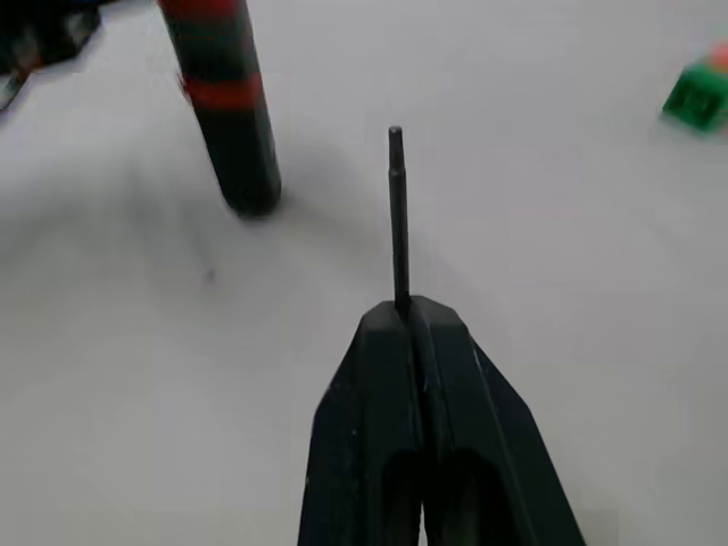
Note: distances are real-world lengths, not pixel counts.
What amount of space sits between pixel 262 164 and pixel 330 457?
0.653 ft

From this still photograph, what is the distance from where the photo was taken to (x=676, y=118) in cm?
27.5

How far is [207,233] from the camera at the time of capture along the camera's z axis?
250 millimetres

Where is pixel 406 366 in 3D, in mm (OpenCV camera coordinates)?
(7, 14, 68)

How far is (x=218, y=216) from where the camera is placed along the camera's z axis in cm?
25.6

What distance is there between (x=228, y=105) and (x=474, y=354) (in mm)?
184

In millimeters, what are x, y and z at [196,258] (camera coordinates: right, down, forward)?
(-87, -7, 241)

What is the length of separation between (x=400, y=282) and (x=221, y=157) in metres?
0.16

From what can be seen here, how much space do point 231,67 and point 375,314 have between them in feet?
0.54

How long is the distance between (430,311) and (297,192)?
194 mm

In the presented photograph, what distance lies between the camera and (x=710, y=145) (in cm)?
26.0

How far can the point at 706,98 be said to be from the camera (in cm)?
26.8

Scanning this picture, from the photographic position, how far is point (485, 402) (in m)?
0.06

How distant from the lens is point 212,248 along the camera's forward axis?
0.24 m

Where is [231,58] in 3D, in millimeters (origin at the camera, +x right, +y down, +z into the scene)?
(-56, -95, 197)

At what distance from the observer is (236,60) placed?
7.82 inches

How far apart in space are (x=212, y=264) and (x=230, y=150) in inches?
2.36

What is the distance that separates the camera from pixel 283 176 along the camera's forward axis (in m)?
0.27
